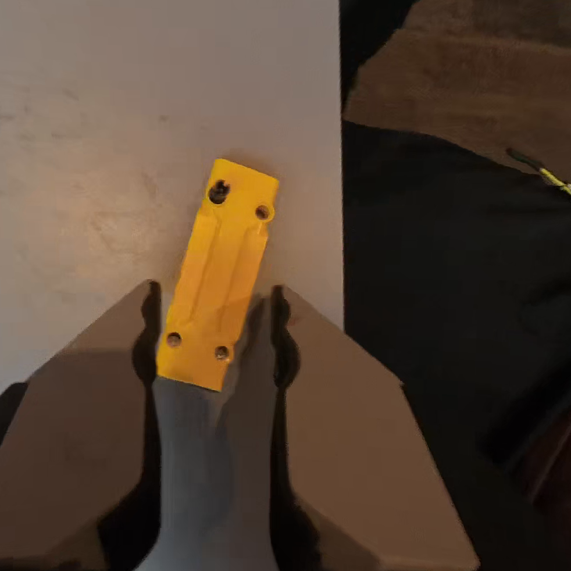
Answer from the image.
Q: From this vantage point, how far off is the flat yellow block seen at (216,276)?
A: 14 centimetres
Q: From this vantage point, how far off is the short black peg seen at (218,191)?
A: 15 centimetres
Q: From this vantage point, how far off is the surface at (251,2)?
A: 17 centimetres
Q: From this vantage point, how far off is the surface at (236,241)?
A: 15 centimetres
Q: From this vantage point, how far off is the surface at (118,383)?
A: 9 centimetres
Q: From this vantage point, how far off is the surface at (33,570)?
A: 5 centimetres
